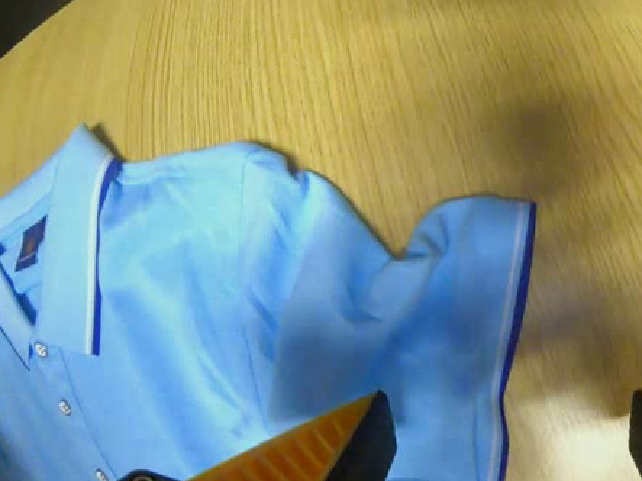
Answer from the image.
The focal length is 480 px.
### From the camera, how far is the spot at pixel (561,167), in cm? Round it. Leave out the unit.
14

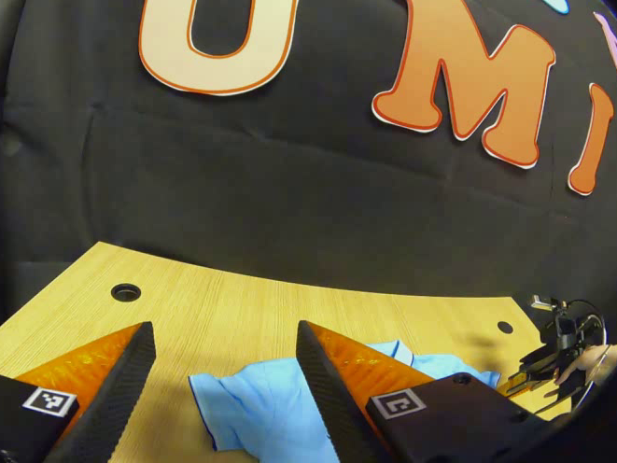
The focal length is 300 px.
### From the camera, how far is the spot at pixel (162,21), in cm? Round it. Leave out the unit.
33

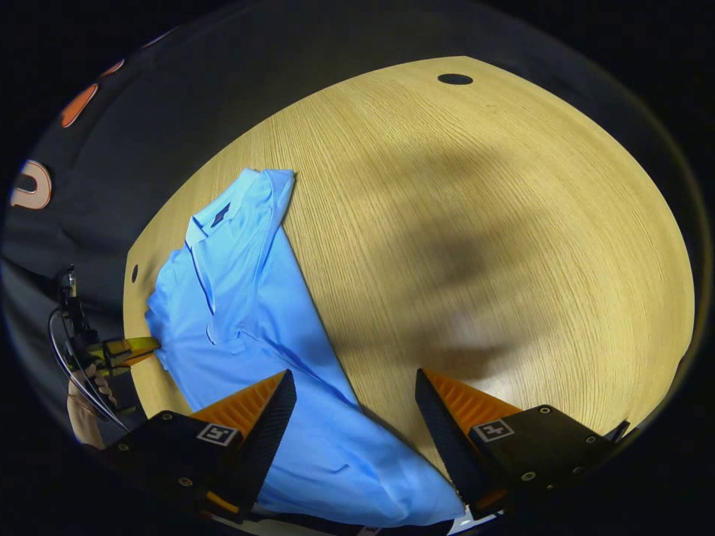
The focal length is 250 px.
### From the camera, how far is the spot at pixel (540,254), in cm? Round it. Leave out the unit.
14

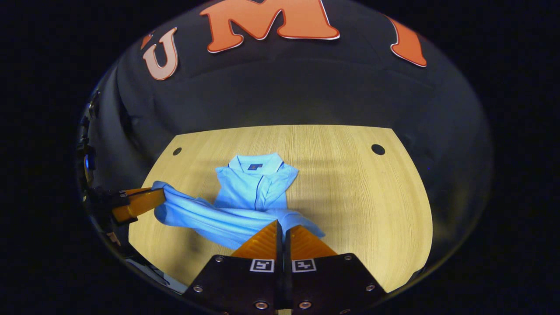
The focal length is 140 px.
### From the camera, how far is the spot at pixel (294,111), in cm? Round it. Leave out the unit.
49

